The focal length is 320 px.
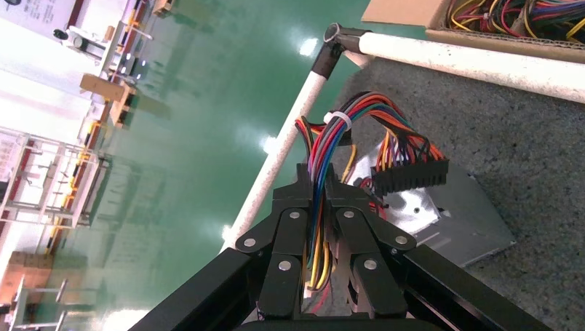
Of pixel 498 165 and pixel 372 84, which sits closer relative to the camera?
pixel 498 165

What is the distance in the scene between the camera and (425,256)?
100 mm

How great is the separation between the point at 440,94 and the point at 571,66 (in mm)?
160

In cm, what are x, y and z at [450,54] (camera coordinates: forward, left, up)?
(31.9, -15.9, 11.3)

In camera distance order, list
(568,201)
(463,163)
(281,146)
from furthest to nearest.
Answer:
(281,146), (463,163), (568,201)

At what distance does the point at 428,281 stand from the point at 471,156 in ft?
1.01

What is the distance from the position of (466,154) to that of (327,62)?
23.3 centimetres

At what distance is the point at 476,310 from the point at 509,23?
334 mm

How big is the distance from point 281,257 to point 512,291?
0.984 feet

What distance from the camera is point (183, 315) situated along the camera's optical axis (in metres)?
0.08

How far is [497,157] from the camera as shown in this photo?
33.1 centimetres

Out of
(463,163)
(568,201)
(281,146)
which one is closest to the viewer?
(568,201)

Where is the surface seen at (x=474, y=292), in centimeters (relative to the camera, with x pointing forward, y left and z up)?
(8.4, -4.9, -3.4)

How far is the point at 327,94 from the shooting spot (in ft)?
1.84

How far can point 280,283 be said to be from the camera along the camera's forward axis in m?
0.09

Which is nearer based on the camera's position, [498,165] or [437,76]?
[498,165]

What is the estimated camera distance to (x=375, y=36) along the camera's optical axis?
1.337 feet

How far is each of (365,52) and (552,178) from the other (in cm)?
25.7

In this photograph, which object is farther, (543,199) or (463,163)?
(463,163)

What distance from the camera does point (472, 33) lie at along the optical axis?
1.086 ft

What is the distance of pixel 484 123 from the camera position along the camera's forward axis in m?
0.35

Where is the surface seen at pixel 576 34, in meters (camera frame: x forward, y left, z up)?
(0.272, -0.246, 0.114)

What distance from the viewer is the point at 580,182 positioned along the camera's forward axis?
0.27 metres
